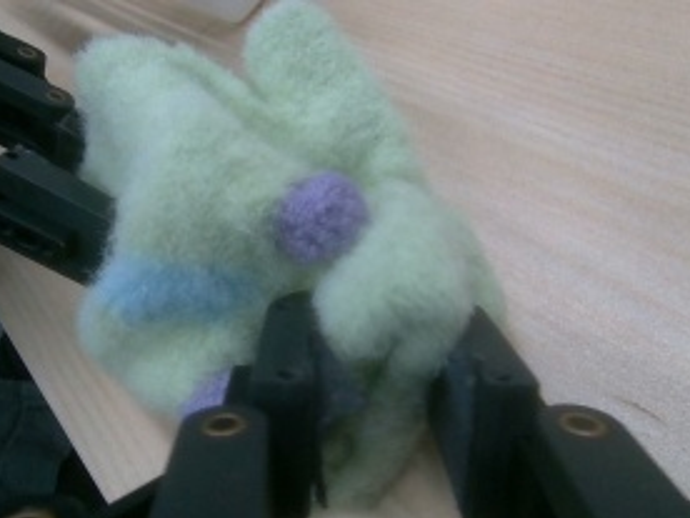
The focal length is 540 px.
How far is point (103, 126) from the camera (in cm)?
10.5
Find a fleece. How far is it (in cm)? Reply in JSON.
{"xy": [378, 401], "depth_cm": 8.8}
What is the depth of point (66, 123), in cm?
14.2
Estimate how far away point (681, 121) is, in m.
0.118
